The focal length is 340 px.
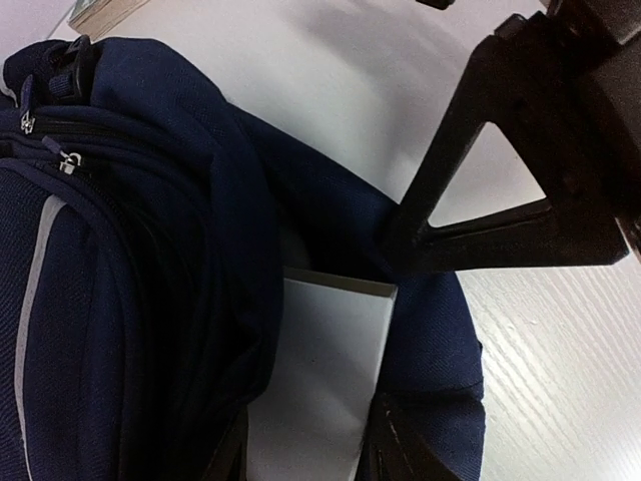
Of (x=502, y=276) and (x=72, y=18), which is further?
(x=72, y=18)

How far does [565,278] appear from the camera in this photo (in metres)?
0.135

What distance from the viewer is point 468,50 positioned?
15.4 cm

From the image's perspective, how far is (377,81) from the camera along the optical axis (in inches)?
6.51

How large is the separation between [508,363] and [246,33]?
240mm

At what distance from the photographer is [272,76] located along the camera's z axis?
181 mm

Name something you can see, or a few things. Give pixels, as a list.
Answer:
- white flat rectangular book [321,381]

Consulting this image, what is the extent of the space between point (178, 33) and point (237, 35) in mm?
53

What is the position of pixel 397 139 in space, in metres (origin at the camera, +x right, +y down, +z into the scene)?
(0.042, -0.047, 0.161)

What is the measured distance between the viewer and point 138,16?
21.9cm

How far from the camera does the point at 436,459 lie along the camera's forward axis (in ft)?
0.190

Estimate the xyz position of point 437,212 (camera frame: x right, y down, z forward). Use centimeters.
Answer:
(6.0, -1.0, 15.5)

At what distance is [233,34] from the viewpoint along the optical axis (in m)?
0.191

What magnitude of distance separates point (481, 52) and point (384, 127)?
0.317 feet

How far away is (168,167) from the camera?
124 millimetres

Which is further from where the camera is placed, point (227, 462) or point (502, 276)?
point (502, 276)

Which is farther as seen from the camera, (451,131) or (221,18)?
(221,18)

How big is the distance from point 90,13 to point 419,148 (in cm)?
28.7
